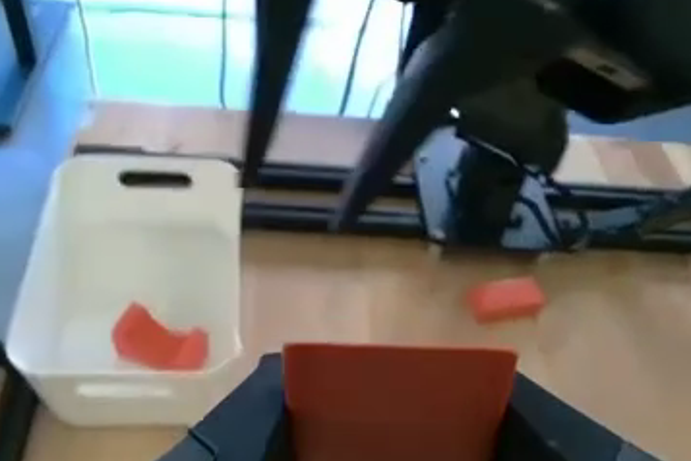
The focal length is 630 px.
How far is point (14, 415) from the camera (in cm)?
41.9
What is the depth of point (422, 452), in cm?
9.4
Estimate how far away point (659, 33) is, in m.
0.18
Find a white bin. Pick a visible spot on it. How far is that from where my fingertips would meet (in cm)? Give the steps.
Where the fingertips would meet: pixel (391, 389), depth ≈ 11.0 cm
White bin: pixel (140, 235), depth ≈ 52.6 cm
Forward = object depth - fingertip depth = 52.6 - 11.0 = 41.6 cm
Right of the fingertips ≈ -17.2 cm
Down from the fingertips ≈ -5.6 cm
Distance = √(forward² + right² + down²) = √(41.6² + (-17.2)² + (-5.6)²) = 45.4 cm
